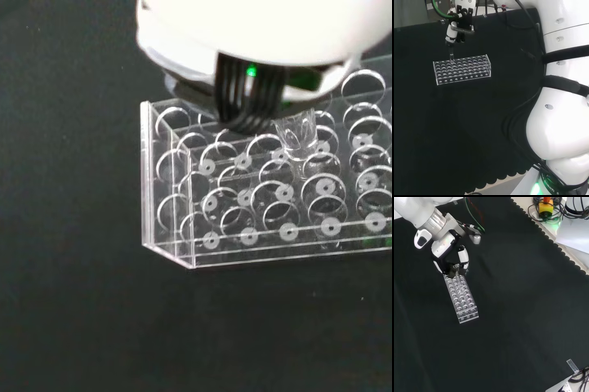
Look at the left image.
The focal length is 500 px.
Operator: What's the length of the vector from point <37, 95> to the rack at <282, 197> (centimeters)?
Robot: About 20.8 centimeters apart.
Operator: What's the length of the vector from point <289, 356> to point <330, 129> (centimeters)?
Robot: About 13.5 centimeters apart.
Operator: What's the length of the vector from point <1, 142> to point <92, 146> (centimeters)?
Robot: About 8.0 centimeters apart.
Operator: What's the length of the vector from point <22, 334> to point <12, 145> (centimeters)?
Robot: About 14.1 centimeters apart.
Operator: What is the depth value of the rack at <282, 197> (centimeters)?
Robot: 30.1 centimeters from the camera.
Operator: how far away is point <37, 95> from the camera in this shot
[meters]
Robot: Roughly 0.384 meters from the viewpoint.
